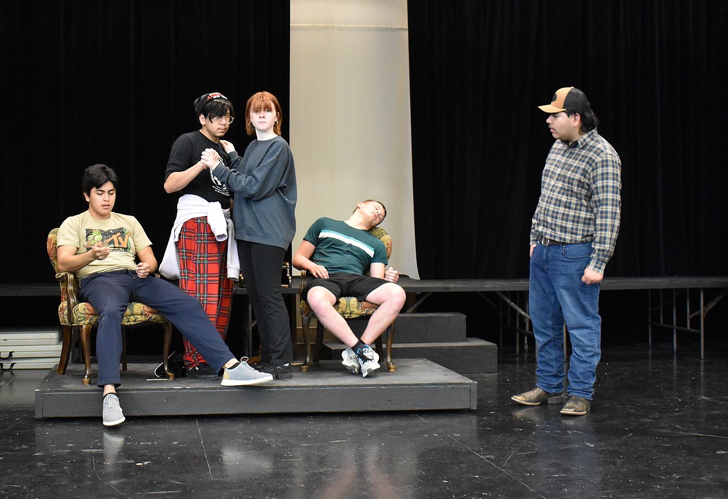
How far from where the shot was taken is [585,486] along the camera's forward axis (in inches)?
99.4

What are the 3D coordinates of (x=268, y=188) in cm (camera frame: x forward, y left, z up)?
(350, 43, 27)

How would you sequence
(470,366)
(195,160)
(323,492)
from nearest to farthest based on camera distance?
(323,492)
(195,160)
(470,366)

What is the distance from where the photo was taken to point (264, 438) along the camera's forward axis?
125 inches

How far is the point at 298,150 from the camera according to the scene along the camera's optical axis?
20.7 ft

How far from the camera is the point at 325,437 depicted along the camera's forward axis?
126 inches

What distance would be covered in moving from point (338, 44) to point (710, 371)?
12.0 ft

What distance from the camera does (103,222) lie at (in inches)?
148

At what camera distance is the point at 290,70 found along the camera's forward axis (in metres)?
6.20

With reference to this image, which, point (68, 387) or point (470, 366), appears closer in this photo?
point (68, 387)

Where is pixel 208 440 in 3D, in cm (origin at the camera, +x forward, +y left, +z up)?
(313, 62, -76)

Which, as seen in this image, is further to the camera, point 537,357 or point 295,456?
point 537,357

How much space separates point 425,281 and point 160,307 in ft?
8.82

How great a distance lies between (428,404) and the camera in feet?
12.0

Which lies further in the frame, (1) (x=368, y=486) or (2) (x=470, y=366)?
(2) (x=470, y=366)

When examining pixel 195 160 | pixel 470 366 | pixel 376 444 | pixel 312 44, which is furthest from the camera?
pixel 312 44

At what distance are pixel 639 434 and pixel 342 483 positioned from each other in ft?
4.57

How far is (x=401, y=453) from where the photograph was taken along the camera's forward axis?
2.94 m

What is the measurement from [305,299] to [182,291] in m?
0.64

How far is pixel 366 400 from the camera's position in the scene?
3604 mm

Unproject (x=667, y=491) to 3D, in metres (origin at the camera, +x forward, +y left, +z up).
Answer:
(2.48, -0.96, -0.76)

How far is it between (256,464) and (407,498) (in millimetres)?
642

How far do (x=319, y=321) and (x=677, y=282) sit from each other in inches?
123
